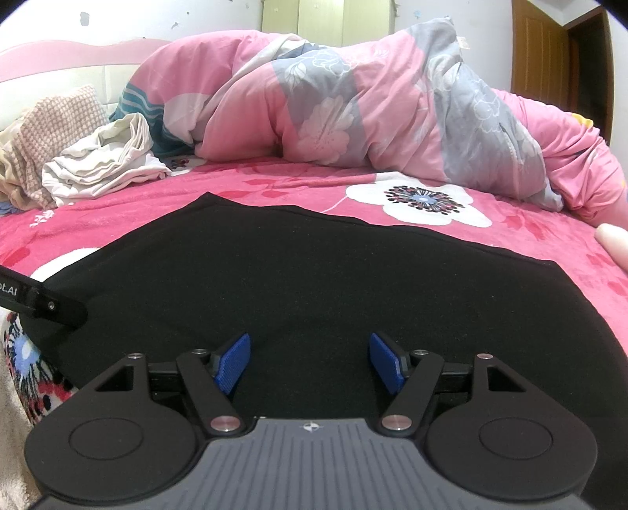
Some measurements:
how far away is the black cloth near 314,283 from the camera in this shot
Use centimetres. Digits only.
20.9
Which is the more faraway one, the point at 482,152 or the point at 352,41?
point at 352,41
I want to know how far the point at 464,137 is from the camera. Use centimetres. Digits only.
48.5
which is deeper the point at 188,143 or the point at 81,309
point at 188,143
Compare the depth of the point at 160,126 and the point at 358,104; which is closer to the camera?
point at 358,104
